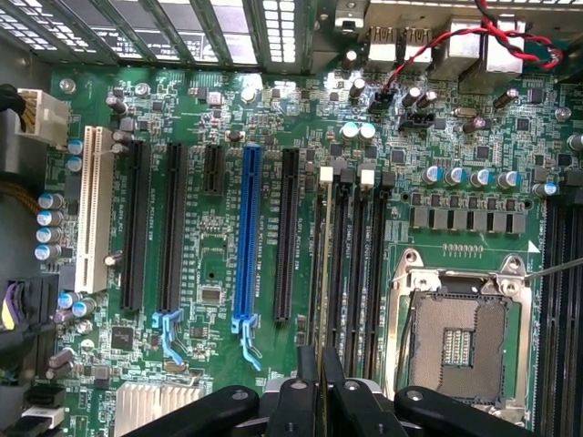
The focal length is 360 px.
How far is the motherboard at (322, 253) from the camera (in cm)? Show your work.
Actual size ≈ 27.2 cm
Edges: (37, 251), (542, 256)
Apparent size = sqrt((542 - 37)^2 + (256 - 251)^2) = 505 px
Distance = focal length * actual size / apparent size = 360 * 27.2 / 505 = 19.4 cm
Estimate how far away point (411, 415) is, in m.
0.098
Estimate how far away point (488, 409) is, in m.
0.191
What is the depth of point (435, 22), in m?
0.171
